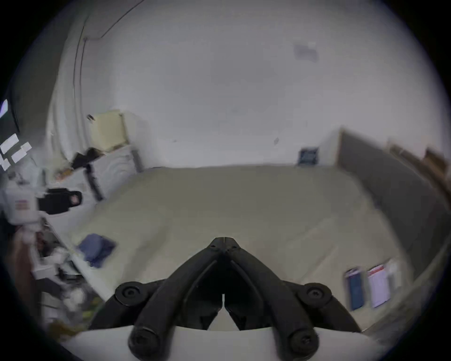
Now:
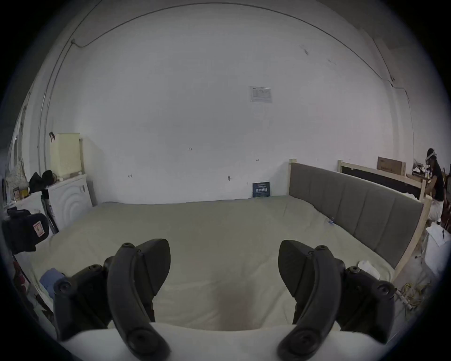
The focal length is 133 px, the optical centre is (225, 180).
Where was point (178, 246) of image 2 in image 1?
[220, 208]
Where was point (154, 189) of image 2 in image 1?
[199, 152]
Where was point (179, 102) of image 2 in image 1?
[218, 65]
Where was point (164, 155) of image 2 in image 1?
[208, 118]
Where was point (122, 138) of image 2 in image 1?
[164, 106]
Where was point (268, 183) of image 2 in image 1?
[317, 149]
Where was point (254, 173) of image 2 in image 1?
[303, 137]
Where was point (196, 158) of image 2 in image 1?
[241, 120]
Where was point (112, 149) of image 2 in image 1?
[154, 118]
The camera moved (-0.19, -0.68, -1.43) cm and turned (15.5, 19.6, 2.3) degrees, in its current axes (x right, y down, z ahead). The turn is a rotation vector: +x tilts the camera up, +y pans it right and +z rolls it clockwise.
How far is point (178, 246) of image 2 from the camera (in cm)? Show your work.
Same point in image 1: (220, 208)
Lens distortion: too large to triangulate
Estimated depth ≈ 56.6 cm
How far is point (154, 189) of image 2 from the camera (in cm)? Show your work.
Same point in image 1: (199, 152)
Lens distortion: too large to triangulate
Estimated depth ≈ 115.8 cm
